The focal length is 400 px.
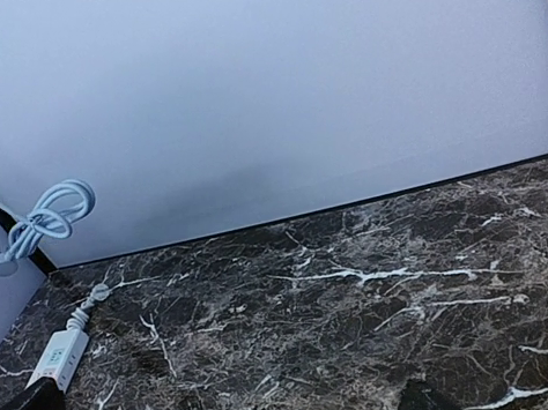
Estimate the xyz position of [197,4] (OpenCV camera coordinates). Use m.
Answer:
(-0.097, -0.268, 0.475)

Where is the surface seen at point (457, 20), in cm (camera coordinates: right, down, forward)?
(23.2, -22.6, 42.2)

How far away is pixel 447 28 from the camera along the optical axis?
1.414 feet

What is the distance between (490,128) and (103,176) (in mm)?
667

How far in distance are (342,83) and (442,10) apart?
0.543 ft

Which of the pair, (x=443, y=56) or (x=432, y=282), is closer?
(x=432, y=282)

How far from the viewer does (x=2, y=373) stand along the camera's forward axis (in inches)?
24.80

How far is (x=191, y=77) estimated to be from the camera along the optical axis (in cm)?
54.7

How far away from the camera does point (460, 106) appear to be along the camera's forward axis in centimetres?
49.0

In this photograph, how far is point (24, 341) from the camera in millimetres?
696

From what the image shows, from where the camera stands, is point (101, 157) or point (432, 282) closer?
point (432, 282)

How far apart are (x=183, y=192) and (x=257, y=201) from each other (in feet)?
0.444

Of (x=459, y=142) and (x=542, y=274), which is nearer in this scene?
(x=542, y=274)

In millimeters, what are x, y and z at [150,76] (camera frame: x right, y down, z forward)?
(-183, -195, 558)

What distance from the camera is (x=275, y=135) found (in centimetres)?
58.1

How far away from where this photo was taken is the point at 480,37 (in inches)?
16.81

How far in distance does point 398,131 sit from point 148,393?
19.26 inches

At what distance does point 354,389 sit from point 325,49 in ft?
1.319

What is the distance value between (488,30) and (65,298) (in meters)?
0.912

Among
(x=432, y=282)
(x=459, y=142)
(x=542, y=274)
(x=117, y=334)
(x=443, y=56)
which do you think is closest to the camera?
(x=542, y=274)

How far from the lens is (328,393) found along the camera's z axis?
0.364 meters

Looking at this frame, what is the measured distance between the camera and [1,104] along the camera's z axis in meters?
0.645

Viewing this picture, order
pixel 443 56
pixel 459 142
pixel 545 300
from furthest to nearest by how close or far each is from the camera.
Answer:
1. pixel 459 142
2. pixel 443 56
3. pixel 545 300
